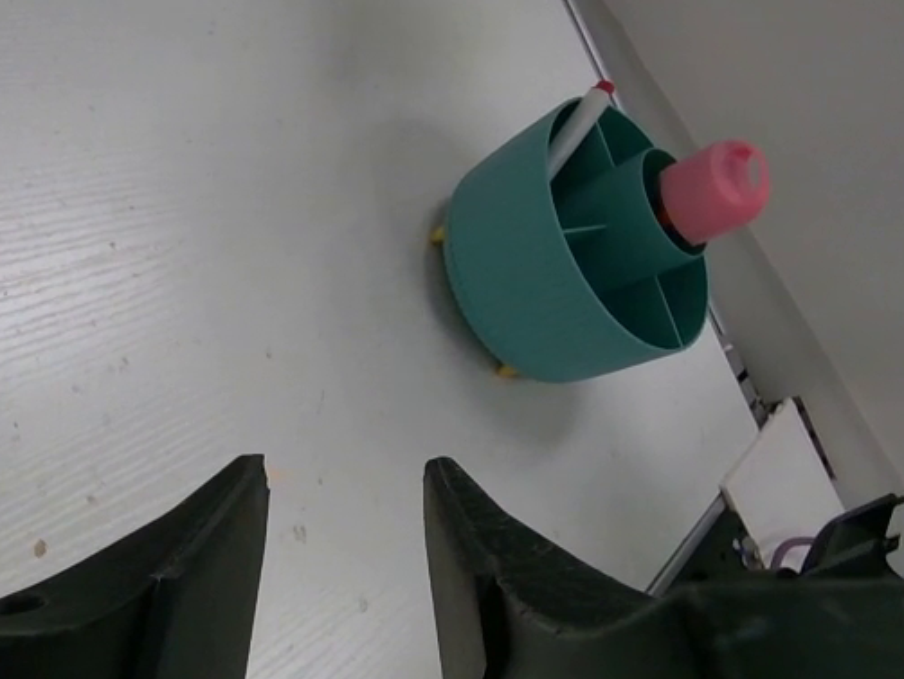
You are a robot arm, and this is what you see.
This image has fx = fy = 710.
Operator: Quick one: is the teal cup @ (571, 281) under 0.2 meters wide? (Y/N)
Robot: Y
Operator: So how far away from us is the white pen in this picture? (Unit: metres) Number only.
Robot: 0.366
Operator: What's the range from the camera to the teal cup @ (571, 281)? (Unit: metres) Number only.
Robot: 0.341
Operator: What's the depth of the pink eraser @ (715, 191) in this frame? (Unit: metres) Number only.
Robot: 0.329
